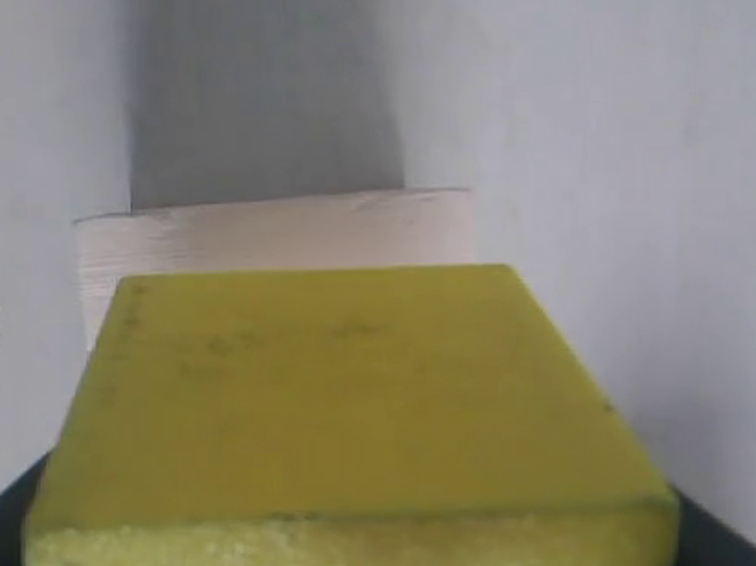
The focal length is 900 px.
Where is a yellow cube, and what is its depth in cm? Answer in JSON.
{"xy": [348, 502], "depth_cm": 7.8}
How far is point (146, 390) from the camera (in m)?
0.096
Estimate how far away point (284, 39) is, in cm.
25.9
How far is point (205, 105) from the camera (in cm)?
25.8
